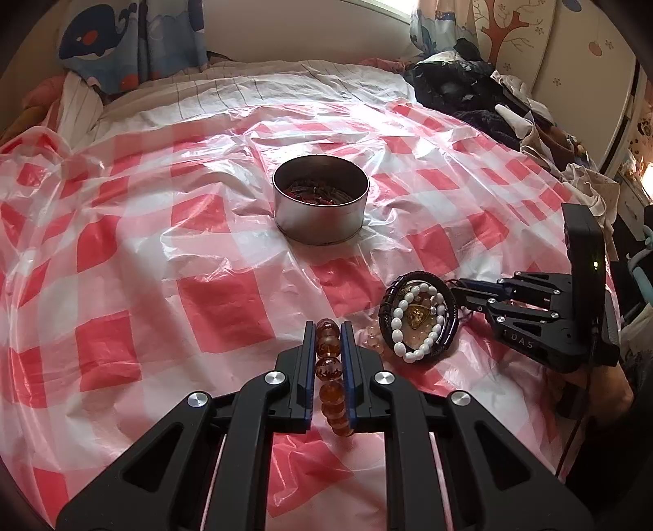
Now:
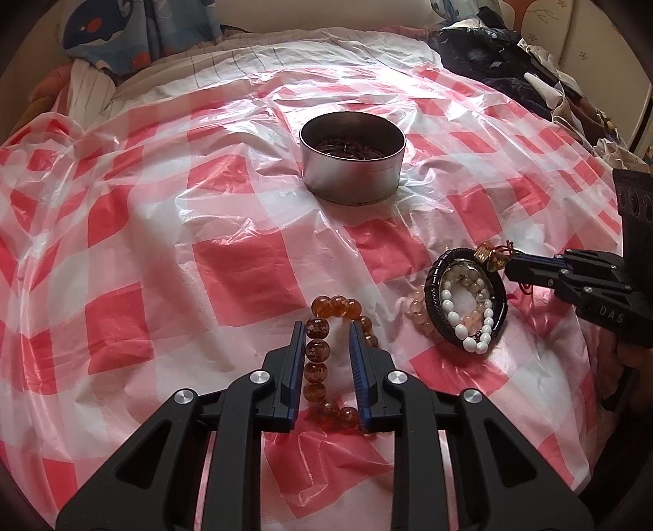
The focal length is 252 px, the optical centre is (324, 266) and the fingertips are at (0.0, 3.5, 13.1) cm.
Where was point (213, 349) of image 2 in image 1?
[195, 373]
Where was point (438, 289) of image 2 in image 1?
[390, 316]
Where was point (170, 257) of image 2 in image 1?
[158, 292]
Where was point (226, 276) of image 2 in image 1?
[205, 309]
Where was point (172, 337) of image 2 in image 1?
[158, 361]
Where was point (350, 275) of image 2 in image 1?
[314, 310]
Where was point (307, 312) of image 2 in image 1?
[277, 342]
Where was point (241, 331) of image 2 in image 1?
[220, 357]
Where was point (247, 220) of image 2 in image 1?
[224, 259]
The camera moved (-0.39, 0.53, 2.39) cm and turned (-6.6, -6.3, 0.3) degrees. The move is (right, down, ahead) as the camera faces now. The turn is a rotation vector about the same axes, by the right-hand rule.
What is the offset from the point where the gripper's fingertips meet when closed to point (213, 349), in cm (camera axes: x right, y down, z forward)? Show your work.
Match in image 1: (195, 373)
Lens distortion: too large to triangulate
Estimated depth ≈ 11.9 cm
Right of the camera ≈ -5.9 cm
Down from the camera ≈ 4.4 cm
Offset = (right, down, depth) - fingertips = (-5.9, 4.4, 11.9) - (0.0, 3.5, 13.1) = (-5.9, 0.9, -1.2) cm
Would the fingertips close on that exact spot? no
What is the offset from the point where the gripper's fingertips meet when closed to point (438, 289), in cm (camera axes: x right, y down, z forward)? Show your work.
Match in image 1: (390, 316)
Lens distortion: too large to triangulate
Estimated depth ≈ 15.3 cm
Right of the camera ≈ 7.5 cm
Down from the camera ≈ 1.5 cm
Offset = (right, down, depth) - fingertips = (7.5, 1.5, 15.3) - (0.0, 3.5, 13.1) = (7.5, -2.0, 2.2) cm
Would the fingertips close on that exact spot? no
